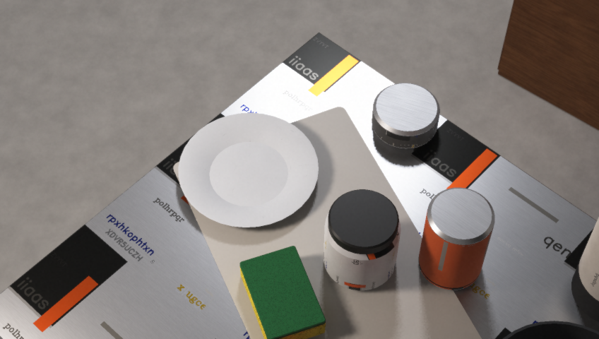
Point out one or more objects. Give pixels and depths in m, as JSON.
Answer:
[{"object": "plate", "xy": [248, 169], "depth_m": 1.316}]

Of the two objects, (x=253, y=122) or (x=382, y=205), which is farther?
(x=253, y=122)

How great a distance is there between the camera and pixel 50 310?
3.964ft

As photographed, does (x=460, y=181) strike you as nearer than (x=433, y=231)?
No

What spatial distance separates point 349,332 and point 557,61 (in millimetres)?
1398

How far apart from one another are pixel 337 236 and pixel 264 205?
0.155m

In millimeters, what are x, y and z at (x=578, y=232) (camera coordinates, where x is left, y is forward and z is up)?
(-334, 1270, -75)

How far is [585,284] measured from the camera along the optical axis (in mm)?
1177

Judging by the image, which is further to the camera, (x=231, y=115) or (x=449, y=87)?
(x=449, y=87)

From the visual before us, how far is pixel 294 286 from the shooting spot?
3.913 feet

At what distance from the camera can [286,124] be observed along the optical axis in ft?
4.403

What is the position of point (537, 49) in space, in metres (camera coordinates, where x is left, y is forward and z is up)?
(-0.546, 2.429, 0.275)

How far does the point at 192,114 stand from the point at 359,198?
137.1 cm

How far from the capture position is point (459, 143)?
4.415 feet

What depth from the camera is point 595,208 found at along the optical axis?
2.355 meters

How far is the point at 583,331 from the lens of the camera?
109.5 centimetres

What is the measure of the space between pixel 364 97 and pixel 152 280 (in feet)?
1.231

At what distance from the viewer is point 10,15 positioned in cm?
268.9
